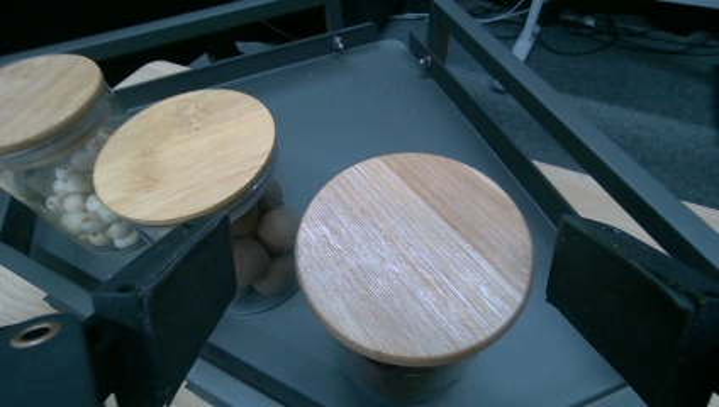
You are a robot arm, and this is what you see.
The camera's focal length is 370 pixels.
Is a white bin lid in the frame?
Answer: No
